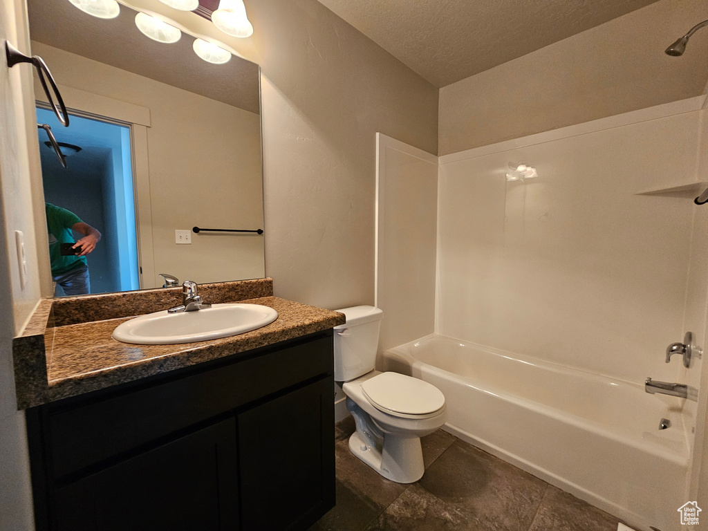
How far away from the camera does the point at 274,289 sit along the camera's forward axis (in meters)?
1.55

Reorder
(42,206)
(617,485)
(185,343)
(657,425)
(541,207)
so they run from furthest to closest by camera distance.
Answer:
(541,207)
(657,425)
(617,485)
(42,206)
(185,343)

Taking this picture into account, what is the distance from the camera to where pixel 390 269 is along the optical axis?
7.09ft

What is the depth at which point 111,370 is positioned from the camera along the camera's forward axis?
63 cm

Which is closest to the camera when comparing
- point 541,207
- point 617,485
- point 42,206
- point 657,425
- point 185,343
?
point 185,343

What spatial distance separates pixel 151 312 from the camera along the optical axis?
1.16 metres

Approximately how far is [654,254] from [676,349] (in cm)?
54

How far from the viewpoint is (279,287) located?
1.57 meters

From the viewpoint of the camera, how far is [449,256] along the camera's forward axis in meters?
2.49

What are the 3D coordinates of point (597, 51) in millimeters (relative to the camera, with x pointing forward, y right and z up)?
(1782, 1498, 1316)

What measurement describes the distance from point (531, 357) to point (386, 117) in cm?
200

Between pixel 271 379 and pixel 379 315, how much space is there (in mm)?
912

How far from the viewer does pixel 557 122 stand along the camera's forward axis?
6.37 feet

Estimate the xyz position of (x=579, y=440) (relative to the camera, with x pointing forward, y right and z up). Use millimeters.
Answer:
(1360, 1059, -822)

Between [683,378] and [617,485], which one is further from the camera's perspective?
[683,378]

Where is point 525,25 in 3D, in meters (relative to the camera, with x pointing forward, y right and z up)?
(1.79, 1.06, 1.48)

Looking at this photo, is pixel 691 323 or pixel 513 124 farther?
pixel 513 124

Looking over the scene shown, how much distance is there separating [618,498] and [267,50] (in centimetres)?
265

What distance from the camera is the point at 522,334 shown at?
2117 mm

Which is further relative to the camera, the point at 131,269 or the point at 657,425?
the point at 657,425

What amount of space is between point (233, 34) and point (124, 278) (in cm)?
116

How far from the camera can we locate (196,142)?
130 cm

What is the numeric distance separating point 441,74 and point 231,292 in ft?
7.49
